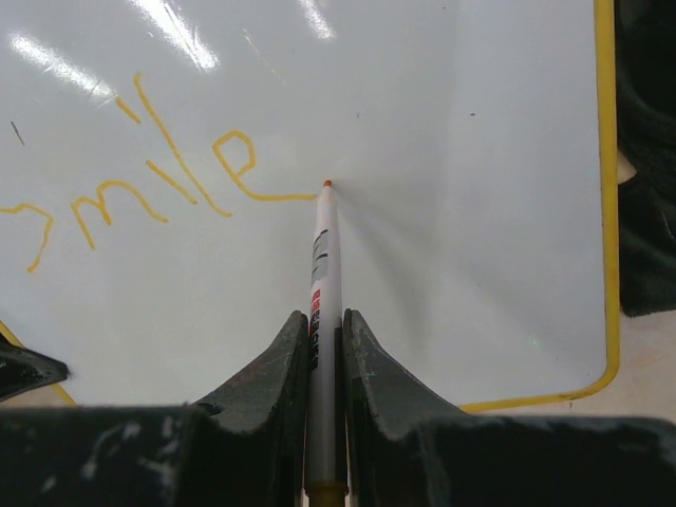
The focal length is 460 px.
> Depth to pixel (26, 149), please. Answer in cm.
About 21.2 cm.
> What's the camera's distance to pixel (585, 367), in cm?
About 23.6 cm.
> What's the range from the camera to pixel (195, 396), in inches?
About 11.6 in.
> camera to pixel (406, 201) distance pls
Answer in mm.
About 200 mm.
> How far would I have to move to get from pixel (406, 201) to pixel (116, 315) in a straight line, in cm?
About 18.0 cm.
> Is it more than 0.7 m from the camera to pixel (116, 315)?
Nope.
